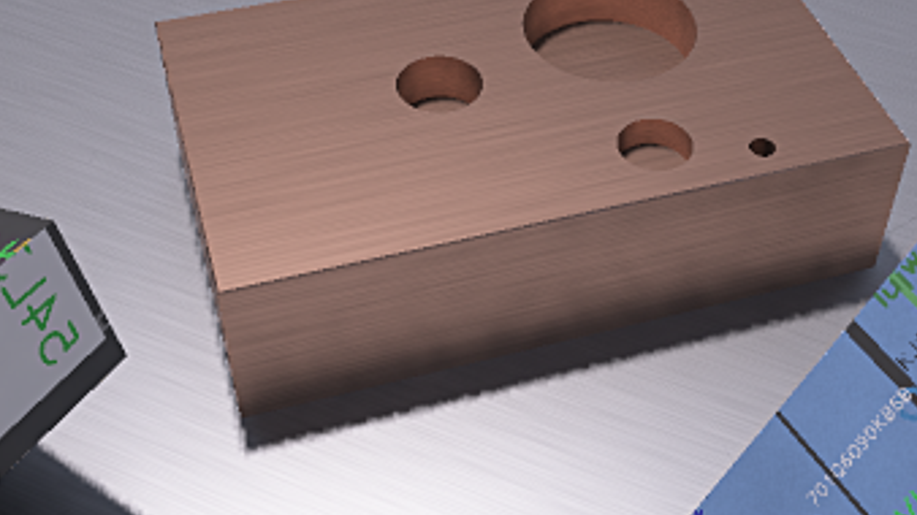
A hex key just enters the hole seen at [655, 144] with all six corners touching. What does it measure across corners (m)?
0.019 m

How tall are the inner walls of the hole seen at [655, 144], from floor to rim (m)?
0.009 m

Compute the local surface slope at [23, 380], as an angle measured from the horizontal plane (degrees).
72 deg

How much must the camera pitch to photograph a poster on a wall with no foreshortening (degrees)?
47 deg

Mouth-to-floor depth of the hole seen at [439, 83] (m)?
0.014 m

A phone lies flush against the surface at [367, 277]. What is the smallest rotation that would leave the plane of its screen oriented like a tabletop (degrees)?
89 deg

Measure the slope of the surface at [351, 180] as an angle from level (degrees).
0 deg

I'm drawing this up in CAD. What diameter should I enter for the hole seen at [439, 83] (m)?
0.022 m

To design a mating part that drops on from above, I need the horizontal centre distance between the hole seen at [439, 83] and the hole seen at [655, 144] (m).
0.058 m

